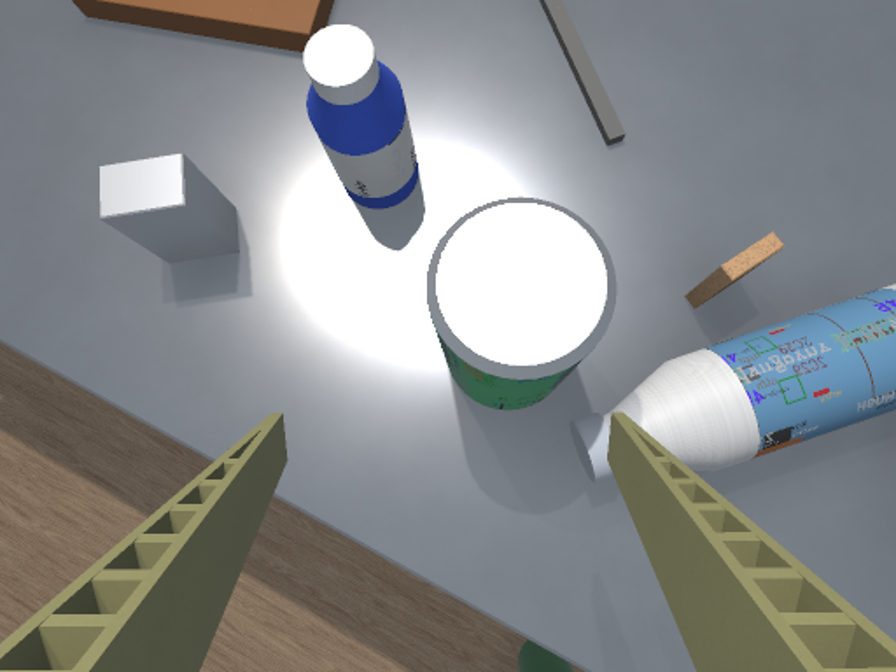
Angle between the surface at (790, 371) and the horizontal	9 deg
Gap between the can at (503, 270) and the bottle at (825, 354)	0.7 inches
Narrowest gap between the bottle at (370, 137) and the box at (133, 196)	2.5 inches
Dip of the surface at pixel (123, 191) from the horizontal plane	0 deg
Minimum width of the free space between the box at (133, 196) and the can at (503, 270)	5.1 inches
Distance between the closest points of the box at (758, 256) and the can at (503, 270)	2.7 inches
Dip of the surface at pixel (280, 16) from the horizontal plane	0 deg
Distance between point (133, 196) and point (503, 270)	7.5 inches
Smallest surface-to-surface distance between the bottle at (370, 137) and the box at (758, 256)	6.4 inches
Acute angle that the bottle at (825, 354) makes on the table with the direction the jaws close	18 deg
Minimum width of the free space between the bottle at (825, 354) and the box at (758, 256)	0.9 inches
